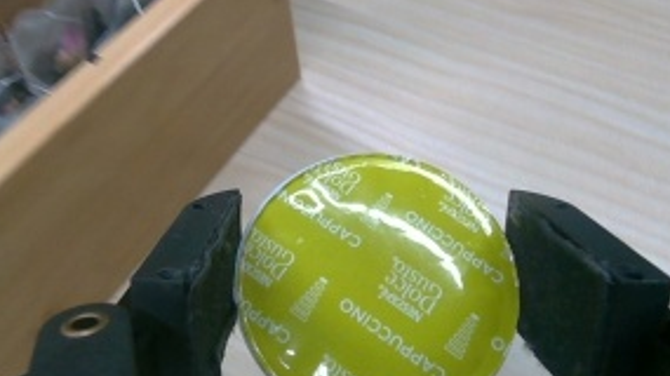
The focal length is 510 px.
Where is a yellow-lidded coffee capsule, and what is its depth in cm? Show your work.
Location: (374, 278)
Endpoints: (238, 292), (518, 292)
Size in pixels = 518 − 238 = 280 px
True size ≈ 4.7 cm
Distance from the camera = focal length × true size / size in pixels = 510 × 4.7 / 280 = 8.6 cm
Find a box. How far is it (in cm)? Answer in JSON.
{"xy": [22, 245], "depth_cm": 14.2}
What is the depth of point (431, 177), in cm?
8.8
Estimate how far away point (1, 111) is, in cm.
16.4
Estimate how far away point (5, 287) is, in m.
0.144
